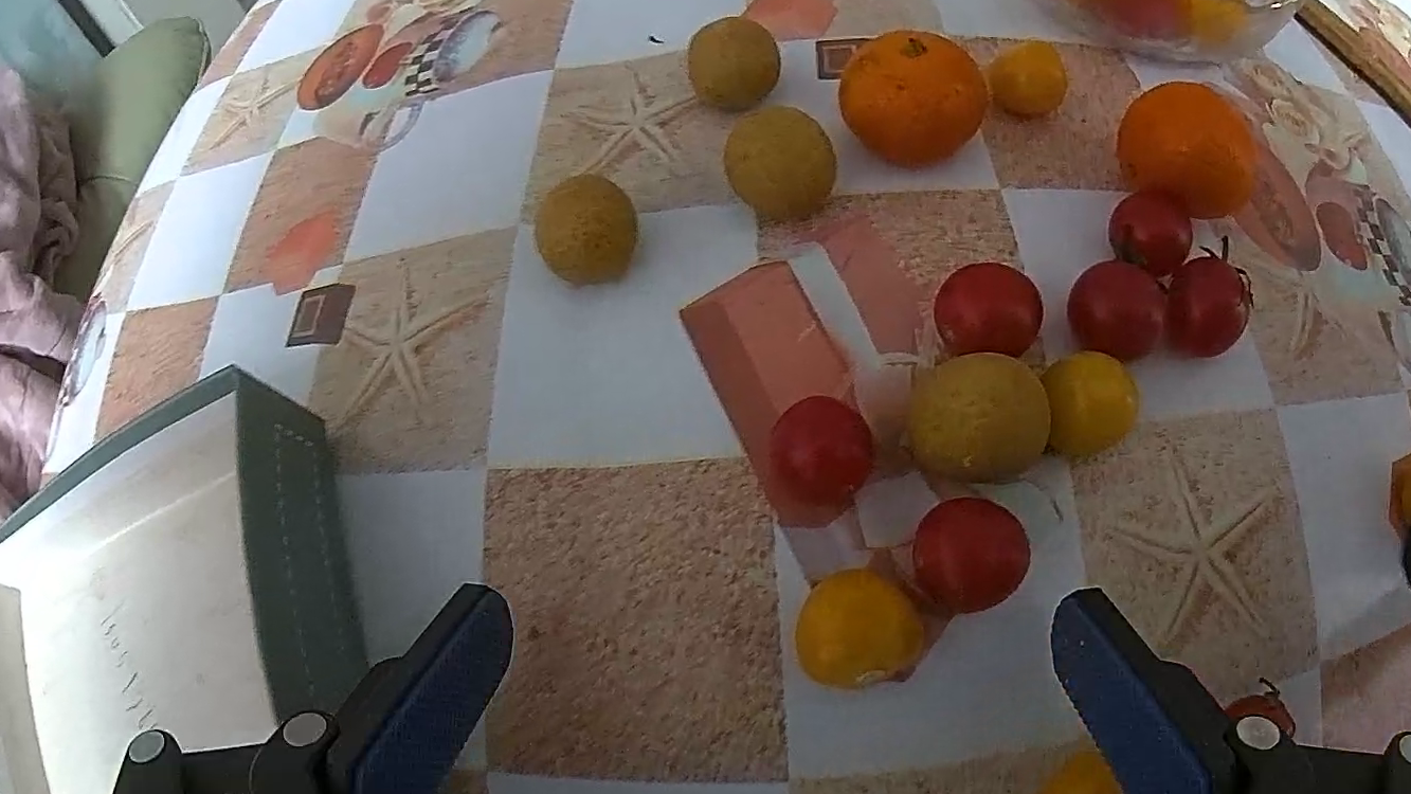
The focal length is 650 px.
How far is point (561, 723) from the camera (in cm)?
11.6
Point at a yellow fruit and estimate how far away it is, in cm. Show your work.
Position in the image: (857, 623)
Opposite edges: (795, 652), (913, 605)
Size in the image = √((913 − 795)² + (652 − 605)²) = 127 px
Actual size ≈ 2.2 cm
Distance from the camera = focal length × actual size ÷ size in the image = 650 × 2.2 ÷ 127 = 11.3 cm
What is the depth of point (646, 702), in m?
0.118
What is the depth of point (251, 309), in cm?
16.0
